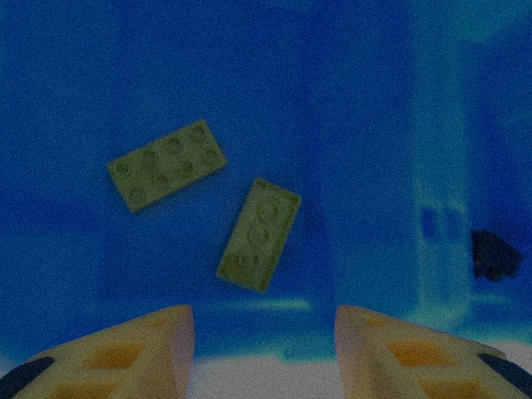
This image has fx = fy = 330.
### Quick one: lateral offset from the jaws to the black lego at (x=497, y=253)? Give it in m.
0.155 m right

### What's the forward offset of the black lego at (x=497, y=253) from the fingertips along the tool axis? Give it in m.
approximately 0.107 m

